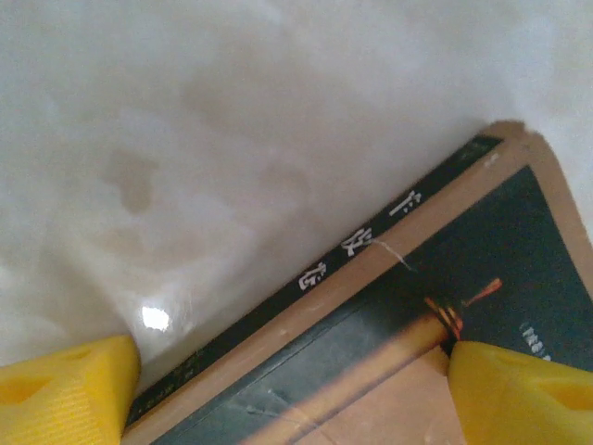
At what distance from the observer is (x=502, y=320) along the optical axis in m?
0.090

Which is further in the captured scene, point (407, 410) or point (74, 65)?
point (407, 410)

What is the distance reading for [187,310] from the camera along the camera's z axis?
9.4cm

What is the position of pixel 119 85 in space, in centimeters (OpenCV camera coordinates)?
(-3.5, -2.8, 7.3)

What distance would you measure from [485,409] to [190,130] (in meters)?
0.088

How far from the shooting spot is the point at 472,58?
0.083 metres

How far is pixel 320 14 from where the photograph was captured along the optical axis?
0.075 metres

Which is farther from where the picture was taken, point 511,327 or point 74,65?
point 511,327

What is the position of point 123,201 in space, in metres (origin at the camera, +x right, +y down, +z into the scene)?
(-0.037, -0.005, 0.081)

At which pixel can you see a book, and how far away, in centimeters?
(445, 307), 8.6 centimeters

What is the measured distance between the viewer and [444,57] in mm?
82

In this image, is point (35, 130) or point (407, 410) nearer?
point (35, 130)

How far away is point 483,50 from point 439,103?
15 millimetres

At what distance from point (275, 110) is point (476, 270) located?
5.8 cm

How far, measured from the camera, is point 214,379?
0.279 ft

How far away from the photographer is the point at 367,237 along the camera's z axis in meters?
0.085

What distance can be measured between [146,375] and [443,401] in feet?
0.263

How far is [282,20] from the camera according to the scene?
7.4 centimetres
